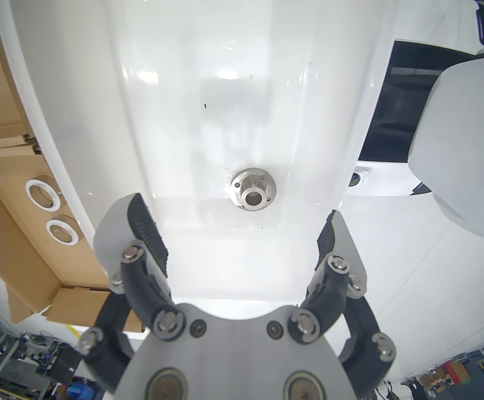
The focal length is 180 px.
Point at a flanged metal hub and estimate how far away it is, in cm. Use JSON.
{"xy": [252, 188], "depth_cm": 20.2}
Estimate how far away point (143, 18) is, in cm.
14.1
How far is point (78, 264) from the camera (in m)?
0.313
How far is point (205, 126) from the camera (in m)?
0.189
